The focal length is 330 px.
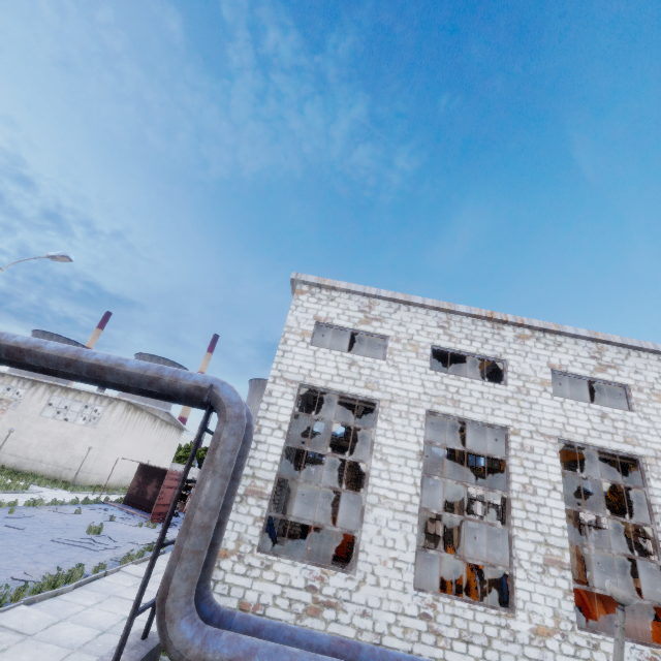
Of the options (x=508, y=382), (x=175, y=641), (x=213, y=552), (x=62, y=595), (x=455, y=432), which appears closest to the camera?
(x=175, y=641)

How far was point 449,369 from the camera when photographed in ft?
62.3

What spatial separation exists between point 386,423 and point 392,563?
390cm

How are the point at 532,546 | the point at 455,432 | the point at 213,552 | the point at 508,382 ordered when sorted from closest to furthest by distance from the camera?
the point at 213,552 < the point at 532,546 < the point at 508,382 < the point at 455,432

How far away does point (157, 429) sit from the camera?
39219mm

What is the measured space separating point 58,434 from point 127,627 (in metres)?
33.4

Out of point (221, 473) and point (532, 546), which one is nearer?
point (221, 473)

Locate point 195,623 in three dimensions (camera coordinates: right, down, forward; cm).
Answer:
(-219, 476, 538)

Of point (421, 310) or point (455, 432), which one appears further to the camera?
point (455, 432)

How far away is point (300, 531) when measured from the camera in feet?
83.1

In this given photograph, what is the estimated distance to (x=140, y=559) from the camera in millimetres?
12477

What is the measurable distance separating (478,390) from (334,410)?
19.1 metres

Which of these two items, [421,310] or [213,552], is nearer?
[213,552]

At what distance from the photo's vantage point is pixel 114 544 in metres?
14.1

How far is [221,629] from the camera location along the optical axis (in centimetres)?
550

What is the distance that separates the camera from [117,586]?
32.4ft

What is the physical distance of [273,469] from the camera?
10.4m

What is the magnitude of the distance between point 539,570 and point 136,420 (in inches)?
1437

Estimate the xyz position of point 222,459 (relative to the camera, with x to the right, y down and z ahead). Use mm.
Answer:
(-2074, 2471, 6352)

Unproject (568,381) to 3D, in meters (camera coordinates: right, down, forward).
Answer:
(11.80, 2.53, 16.38)

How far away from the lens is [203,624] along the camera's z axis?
5.46 metres

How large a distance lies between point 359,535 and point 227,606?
3971 mm

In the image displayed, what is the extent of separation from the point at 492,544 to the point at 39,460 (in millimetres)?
73088
